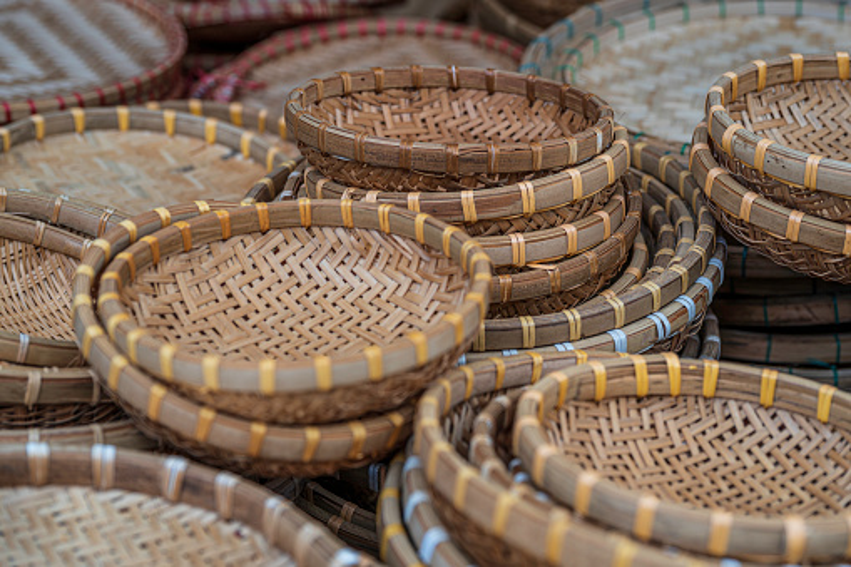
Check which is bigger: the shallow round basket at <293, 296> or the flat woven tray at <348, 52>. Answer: The flat woven tray
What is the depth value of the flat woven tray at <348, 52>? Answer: Around 5.7 feet
